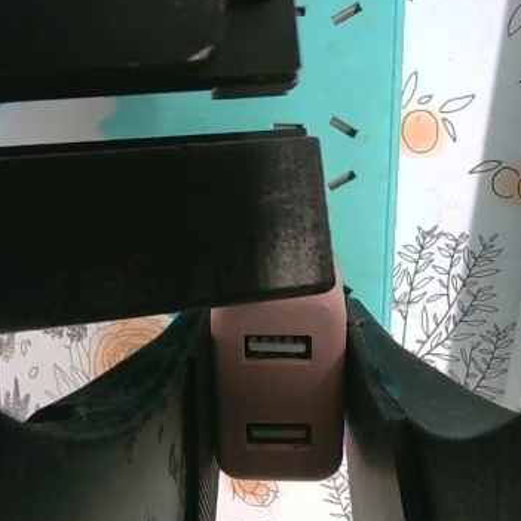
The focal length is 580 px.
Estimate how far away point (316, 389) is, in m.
0.113
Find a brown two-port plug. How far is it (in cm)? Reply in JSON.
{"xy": [278, 460], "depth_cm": 11.6}
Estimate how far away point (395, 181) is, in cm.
14.8
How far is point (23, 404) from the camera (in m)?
0.229
